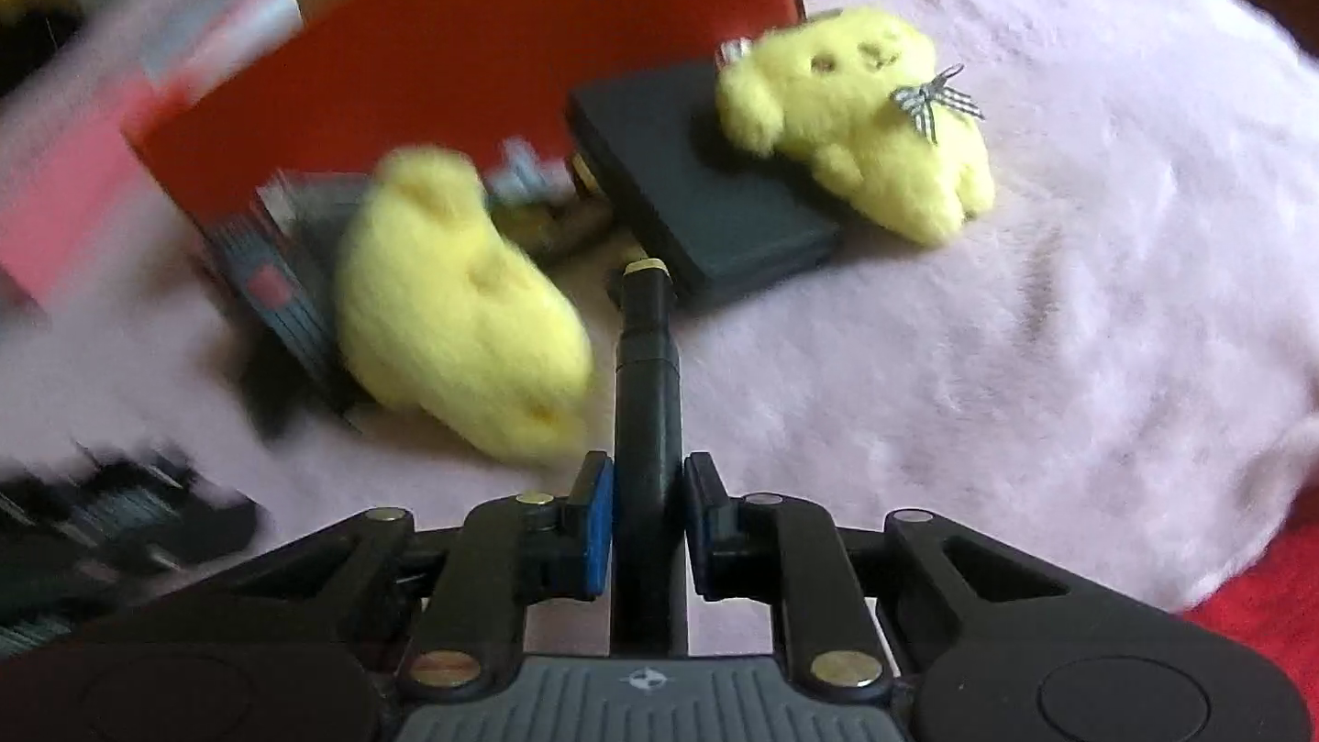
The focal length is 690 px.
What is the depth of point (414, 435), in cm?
23.8
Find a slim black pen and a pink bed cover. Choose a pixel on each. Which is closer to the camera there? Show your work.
Slim black pen: at (647, 391), depth ≈ 14.8 cm
Pink bed cover: at (1053, 310), depth ≈ 18.7 cm
Comparison: 14.8 < 18.7
Answer: slim black pen
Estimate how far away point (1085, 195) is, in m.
0.21
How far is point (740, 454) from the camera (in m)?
0.20
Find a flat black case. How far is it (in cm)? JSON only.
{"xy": [696, 181], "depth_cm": 22.3}
